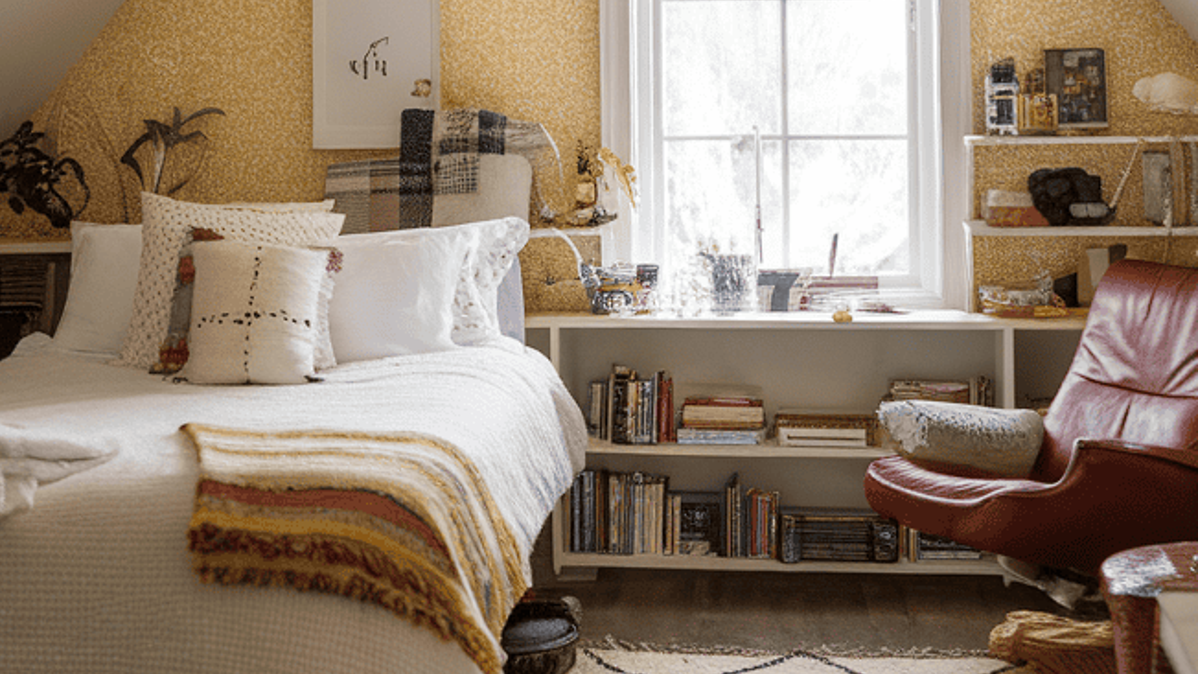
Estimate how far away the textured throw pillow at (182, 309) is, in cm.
399.4
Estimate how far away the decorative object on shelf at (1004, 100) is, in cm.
462.9
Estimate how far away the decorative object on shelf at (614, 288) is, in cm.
464.1
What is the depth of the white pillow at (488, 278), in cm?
430.5
